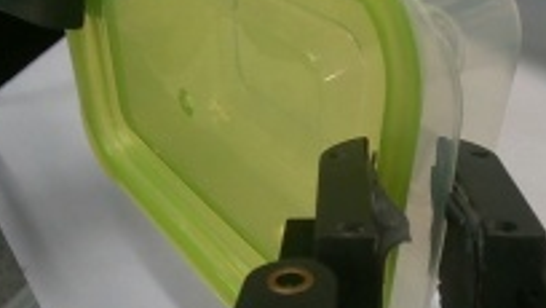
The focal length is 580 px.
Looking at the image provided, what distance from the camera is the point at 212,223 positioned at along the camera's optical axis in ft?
0.67

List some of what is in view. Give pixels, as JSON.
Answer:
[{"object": "container", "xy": [244, 62]}]

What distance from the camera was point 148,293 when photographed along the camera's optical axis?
0.31 meters

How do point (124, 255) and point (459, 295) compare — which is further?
point (124, 255)

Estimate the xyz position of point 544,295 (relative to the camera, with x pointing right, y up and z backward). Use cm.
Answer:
(3.2, -1.7, -6.4)

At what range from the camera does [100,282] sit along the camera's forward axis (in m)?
0.33

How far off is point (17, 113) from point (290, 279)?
0.45 metres

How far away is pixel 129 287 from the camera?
317 millimetres

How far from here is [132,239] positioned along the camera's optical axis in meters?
0.34

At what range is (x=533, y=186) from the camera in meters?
0.24

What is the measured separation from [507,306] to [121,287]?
275mm

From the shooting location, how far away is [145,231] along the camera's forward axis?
0.34m

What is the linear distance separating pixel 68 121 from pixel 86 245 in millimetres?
118

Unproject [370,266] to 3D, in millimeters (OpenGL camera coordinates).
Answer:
(12, -14, -72)

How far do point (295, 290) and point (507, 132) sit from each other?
0.23 metres

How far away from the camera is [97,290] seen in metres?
0.33

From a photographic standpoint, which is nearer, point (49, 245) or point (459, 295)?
point (459, 295)

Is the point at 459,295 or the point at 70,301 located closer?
the point at 459,295
